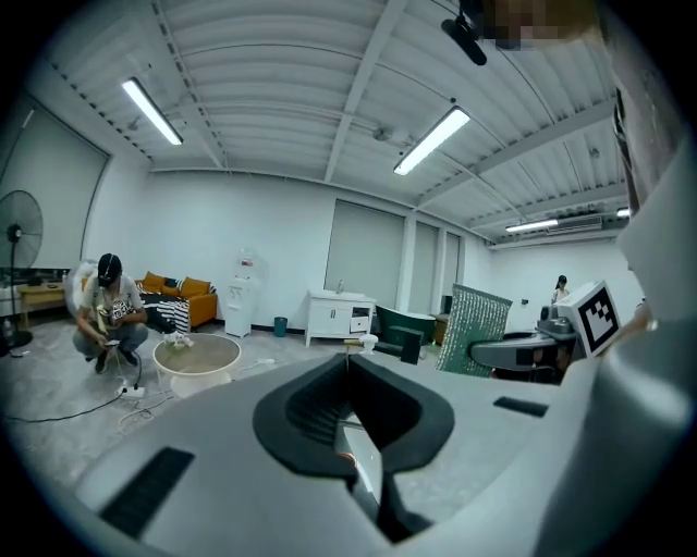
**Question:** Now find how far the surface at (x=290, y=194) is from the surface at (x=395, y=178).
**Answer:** Roughly 189.3 centimetres

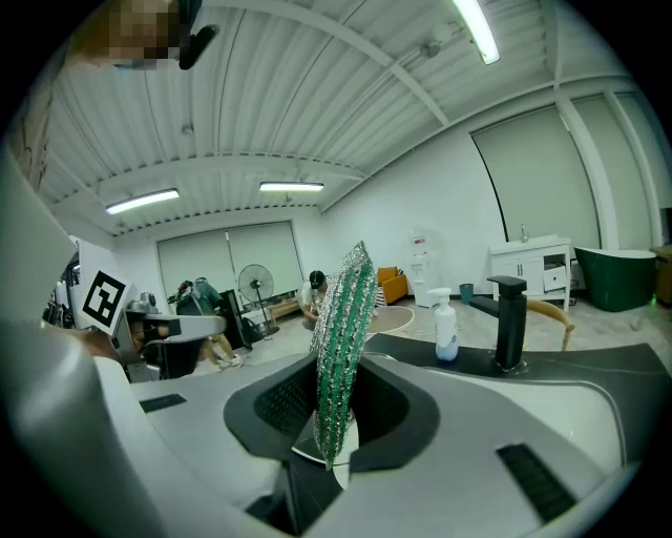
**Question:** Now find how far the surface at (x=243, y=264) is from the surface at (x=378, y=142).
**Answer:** Roughly 378.9 centimetres

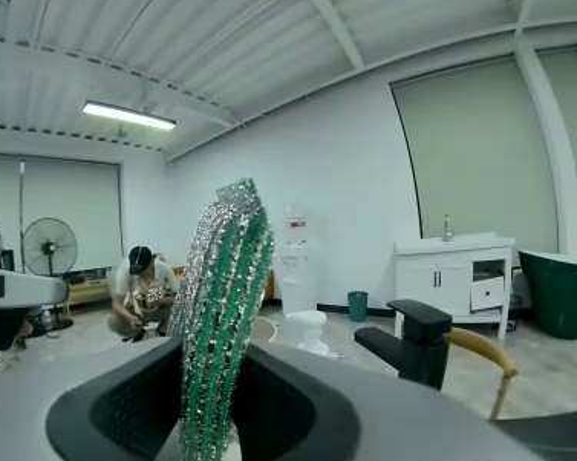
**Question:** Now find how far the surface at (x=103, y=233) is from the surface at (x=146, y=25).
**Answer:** Roughly 322.3 centimetres

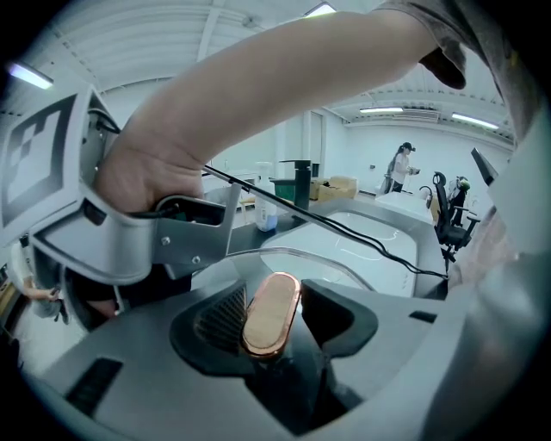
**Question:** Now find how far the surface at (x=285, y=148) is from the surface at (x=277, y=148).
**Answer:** Roughly 31.3 centimetres

